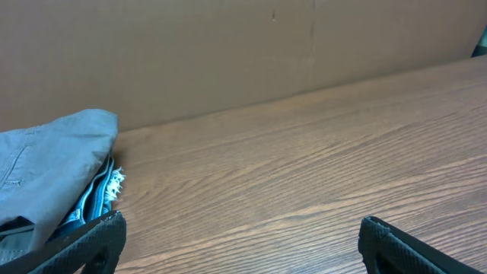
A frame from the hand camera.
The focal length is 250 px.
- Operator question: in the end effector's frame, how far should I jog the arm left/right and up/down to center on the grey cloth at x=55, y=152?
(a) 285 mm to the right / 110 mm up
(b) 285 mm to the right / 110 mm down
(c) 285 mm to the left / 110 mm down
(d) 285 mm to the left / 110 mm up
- c
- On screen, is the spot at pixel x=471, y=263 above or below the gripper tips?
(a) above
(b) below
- b
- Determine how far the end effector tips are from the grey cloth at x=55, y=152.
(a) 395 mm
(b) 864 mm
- a
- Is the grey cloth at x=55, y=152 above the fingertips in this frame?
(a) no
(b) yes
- b
